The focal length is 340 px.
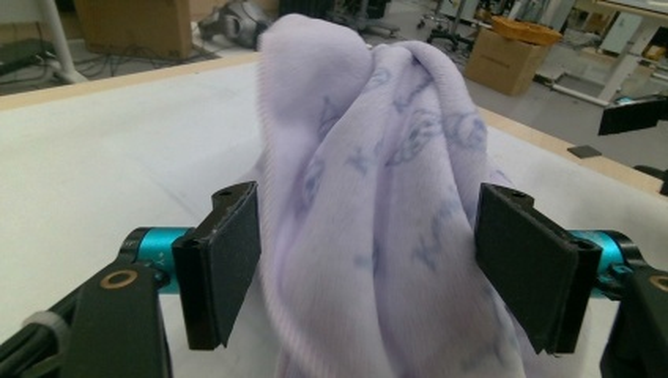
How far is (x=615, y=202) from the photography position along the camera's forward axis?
1.019 feet

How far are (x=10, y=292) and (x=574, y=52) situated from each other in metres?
4.487

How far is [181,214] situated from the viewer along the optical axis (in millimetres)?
212

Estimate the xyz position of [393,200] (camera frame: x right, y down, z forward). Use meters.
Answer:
(0.021, 0.004, 0.120)

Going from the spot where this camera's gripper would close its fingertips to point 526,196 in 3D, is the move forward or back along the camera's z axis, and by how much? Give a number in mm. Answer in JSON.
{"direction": "back", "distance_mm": 21}

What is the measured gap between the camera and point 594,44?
3747mm

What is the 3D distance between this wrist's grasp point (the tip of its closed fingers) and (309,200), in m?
0.023

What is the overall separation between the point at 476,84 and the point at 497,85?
0.145 meters

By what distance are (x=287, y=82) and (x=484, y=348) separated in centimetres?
12.8

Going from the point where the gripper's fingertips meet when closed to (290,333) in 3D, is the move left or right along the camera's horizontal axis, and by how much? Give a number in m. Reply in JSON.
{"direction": "left", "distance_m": 0.022}

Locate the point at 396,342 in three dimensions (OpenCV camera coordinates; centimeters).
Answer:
(1.8, 4.5, 10.0)

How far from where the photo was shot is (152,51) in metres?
1.997

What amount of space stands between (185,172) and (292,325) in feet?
0.594

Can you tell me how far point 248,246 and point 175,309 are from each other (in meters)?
0.100

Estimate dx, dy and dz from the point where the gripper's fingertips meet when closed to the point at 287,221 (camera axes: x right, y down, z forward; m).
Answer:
(-0.027, 0.004, 0.011)

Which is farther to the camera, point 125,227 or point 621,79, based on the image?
point 621,79

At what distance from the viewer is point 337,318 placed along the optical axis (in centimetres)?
9.6

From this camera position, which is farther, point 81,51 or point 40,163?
point 81,51

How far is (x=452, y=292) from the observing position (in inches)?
3.82

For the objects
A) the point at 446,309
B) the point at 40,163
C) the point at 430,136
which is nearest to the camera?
the point at 446,309

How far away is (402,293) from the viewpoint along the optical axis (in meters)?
0.104

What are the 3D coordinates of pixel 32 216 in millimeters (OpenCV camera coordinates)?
(-171, 16, 192)

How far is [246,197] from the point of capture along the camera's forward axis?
0.092m

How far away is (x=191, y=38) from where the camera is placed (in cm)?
212.1

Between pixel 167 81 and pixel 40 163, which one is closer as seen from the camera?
pixel 40 163

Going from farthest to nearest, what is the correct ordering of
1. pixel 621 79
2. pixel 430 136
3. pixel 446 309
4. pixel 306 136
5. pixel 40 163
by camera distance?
pixel 621 79
pixel 40 163
pixel 306 136
pixel 430 136
pixel 446 309

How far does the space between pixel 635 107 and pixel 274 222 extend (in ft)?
0.965
